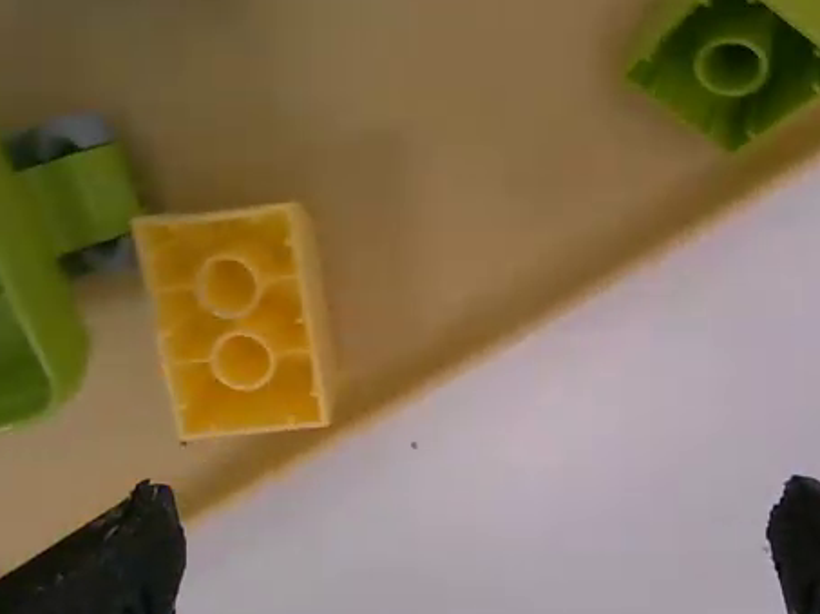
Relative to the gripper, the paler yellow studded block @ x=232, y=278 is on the left.
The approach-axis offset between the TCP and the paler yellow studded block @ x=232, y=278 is 6.1 cm.
